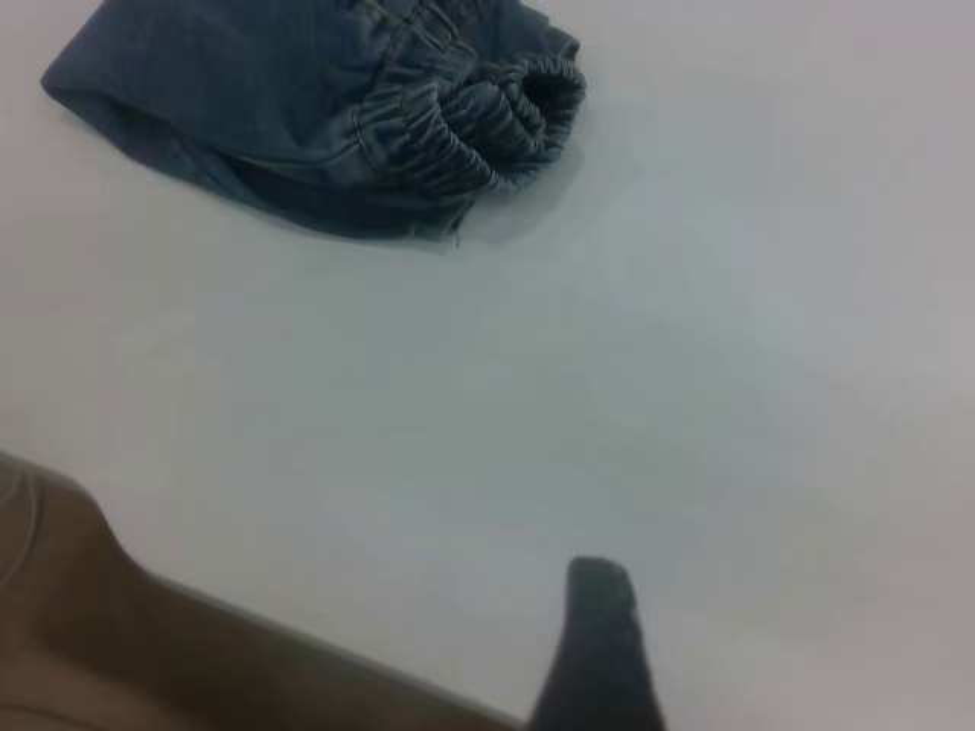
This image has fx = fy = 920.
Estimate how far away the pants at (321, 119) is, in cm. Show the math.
True span ≈ 27.9 cm
Edge pixels: (83, 119), (573, 119)
Span in the image = 573 - 83 = 490 px
Depth = focal length × true span / span in the image = 920 × 27.9 / 490 = 52.4 cm
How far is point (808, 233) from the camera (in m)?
0.509
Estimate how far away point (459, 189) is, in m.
0.470
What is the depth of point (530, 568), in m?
0.417
